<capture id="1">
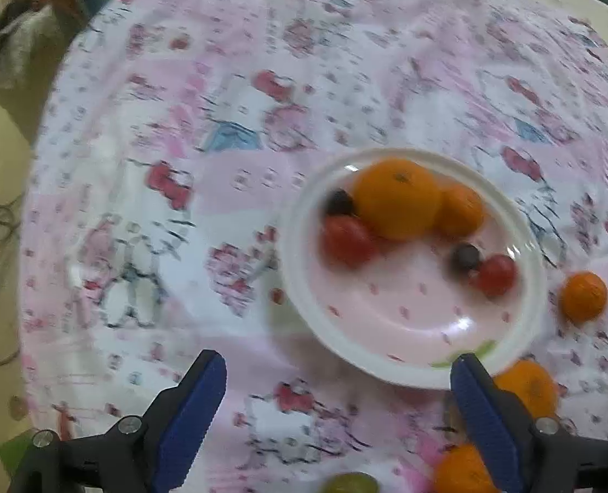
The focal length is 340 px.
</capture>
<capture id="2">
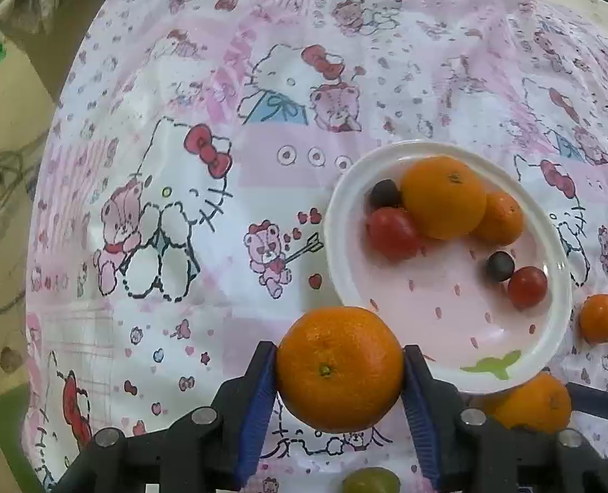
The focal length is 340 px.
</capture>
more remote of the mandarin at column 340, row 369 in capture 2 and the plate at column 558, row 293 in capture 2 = plate
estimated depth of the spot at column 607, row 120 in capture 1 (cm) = 31.7
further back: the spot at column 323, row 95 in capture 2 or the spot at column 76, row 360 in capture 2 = spot at column 323, row 95 in capture 2
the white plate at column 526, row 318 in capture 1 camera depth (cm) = 19.2
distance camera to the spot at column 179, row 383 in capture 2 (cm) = 16.9
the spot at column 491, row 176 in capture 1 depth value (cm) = 27.3
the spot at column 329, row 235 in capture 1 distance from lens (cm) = 22.8
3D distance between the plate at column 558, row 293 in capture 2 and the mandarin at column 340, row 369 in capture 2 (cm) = 21.4
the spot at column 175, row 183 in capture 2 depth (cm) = 21.1
